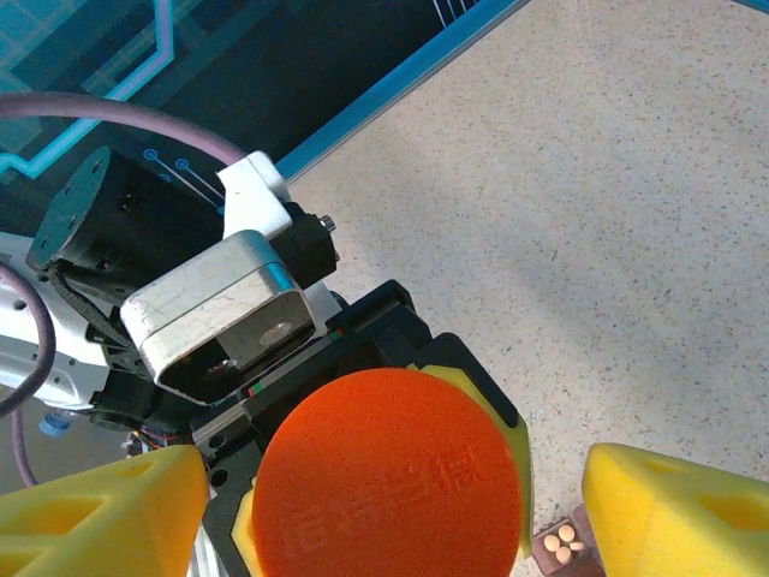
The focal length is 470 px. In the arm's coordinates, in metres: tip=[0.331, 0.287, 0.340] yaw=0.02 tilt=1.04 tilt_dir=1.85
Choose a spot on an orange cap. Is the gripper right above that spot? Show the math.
Orange cap: pixel (388, 477)
Going straight down, the gripper lands at: (393, 468)
Error right in the image ≈ 0.002 m
Error up in the image ≈ -0.003 m
Image right, in the arm's axes = (cos(yaw), sin(yaw)) = (cos(0.02), sin(0.02)) = (1.000, 0.020)
Image up, in the arm's axes = (-sin(yaw), cos(yaw)) = (-0.020, 1.000)
Move = error right × image right + error up × image up = 0.002 × (1.000, 0.020) + (-0.003) × (-0.020, 1.000) = (0.002, -0.003) m
Target = tip + move = (0.331, 0.287) + (0.002, -0.003) = (0.333, 0.284) m
Length of the move = √(0.002² + (-0.003)²) = 0.004 m
Lined up (within 0.02 m)? 0.004 < 0.02, so yes
